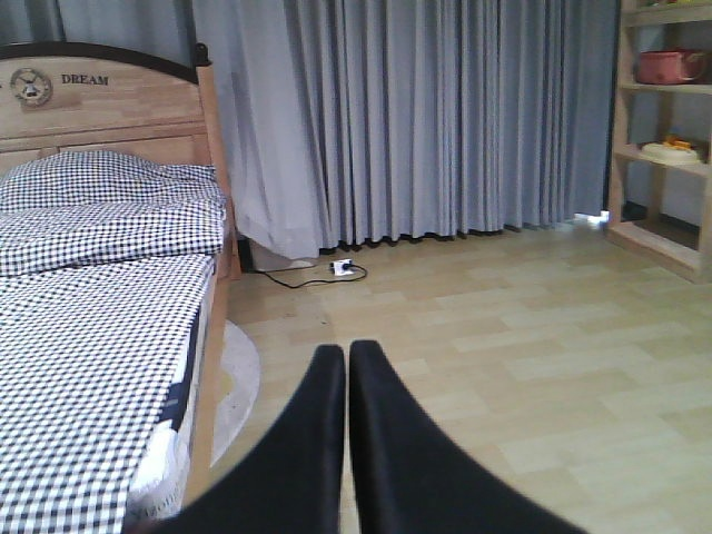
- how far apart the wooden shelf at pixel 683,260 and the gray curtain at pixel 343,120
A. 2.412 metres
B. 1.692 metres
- B
